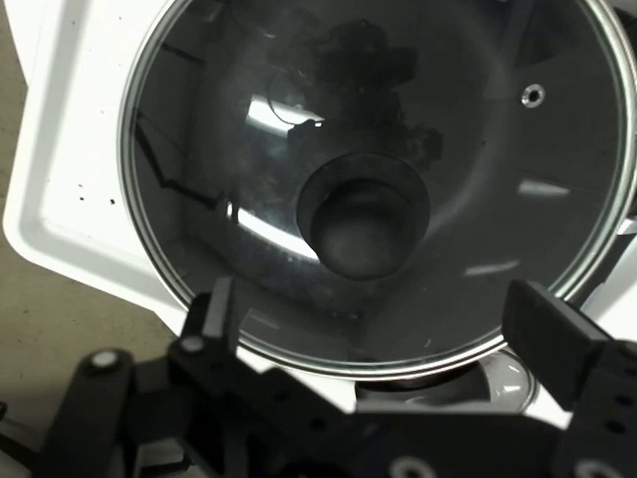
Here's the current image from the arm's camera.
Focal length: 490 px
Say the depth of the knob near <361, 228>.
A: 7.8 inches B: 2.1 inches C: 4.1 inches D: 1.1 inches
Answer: A
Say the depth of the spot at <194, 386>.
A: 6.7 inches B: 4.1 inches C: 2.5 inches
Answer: B
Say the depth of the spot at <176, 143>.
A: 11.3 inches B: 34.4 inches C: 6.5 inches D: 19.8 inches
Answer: A
